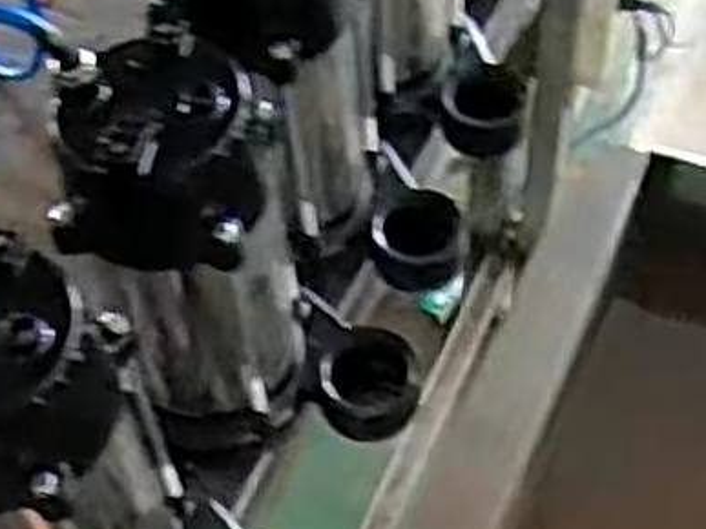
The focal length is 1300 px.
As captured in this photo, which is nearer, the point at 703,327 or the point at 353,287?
the point at 353,287

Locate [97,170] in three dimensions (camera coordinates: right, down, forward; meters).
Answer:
(-0.106, -0.039, 0.537)

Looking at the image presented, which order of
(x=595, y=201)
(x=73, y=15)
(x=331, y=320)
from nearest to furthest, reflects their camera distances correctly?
(x=331, y=320) < (x=595, y=201) < (x=73, y=15)

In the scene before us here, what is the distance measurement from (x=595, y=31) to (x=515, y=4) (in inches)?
12.11

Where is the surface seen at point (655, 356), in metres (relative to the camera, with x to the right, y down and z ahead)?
(0.207, 0.063, 0.893)

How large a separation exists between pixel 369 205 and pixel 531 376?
0.467 ft

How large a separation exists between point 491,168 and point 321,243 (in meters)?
0.775

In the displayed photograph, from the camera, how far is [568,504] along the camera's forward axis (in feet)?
2.957

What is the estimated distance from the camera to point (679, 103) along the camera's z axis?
1.935m

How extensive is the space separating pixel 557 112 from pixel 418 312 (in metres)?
0.457

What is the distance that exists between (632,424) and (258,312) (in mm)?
357

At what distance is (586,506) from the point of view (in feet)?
2.959

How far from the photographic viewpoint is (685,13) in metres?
2.102

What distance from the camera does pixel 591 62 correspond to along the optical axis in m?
1.250

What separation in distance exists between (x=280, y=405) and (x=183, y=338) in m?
0.068

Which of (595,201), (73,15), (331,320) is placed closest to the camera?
(331,320)

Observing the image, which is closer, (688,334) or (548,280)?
(548,280)

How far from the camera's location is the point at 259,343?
660 mm

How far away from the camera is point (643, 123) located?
191.5 centimetres

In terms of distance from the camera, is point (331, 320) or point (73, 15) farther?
point (73, 15)

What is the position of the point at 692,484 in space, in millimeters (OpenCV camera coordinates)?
(234, 151, 903)

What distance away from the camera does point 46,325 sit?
0.485 meters

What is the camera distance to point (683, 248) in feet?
2.849
